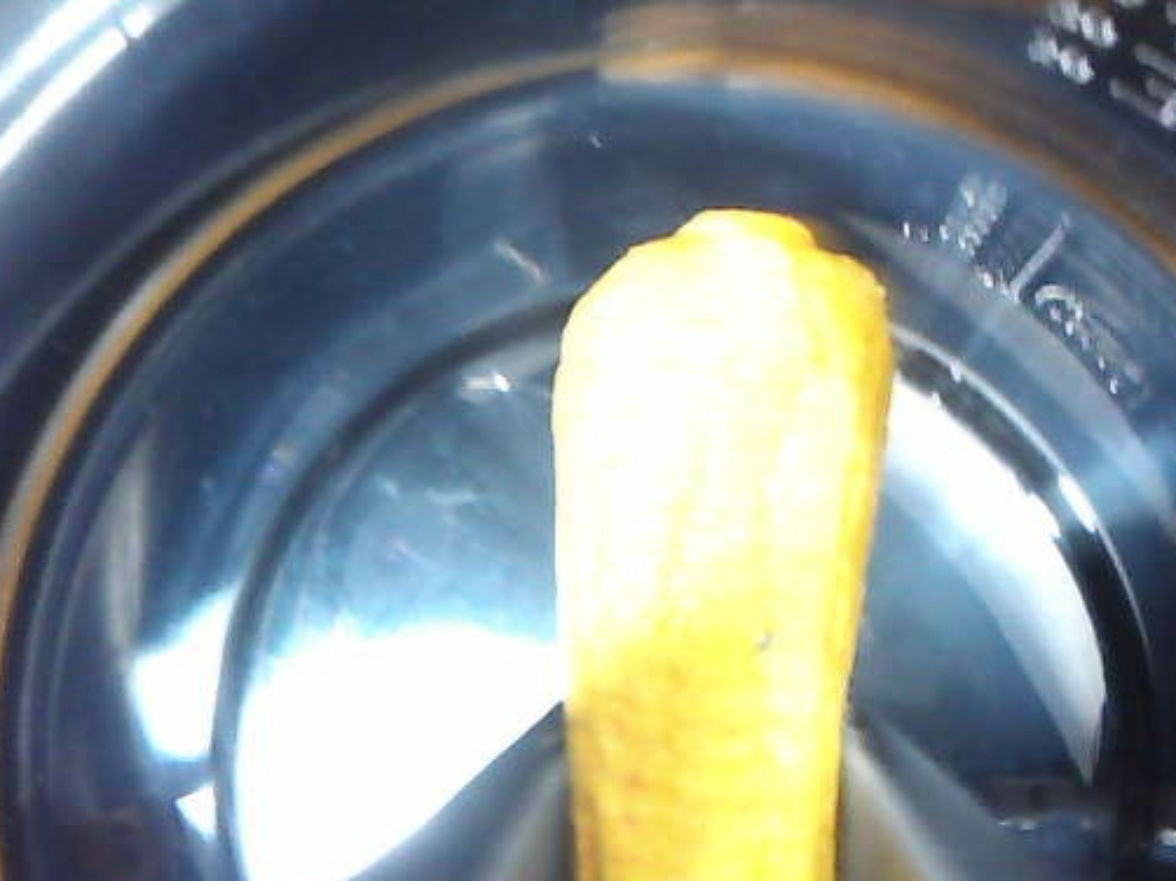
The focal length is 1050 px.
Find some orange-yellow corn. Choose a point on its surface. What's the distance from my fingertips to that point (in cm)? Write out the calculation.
Where the fingertips would meet: pixel (704, 725), depth ≈ 13.4 cm
Orange-yellow corn: pixel (722, 526), depth ≈ 10.6 cm
Forward = object depth - fingertip depth = 10.6 - 13.4 = -2.8 cm
Right of the fingertips ≈ 0.2 cm
Down from the fingertips ≈ -2.5 cm
Total distance = sqrt(forward^2 + right^2 + down^2) = sqrt((-2.8)^2 + 0.2^2 + (-2.5)^2) = 3.8 cm
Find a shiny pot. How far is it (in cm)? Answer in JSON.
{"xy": [1153, 664], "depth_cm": 16.3}
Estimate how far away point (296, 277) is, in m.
0.15
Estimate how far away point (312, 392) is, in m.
0.16
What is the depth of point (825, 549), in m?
0.11
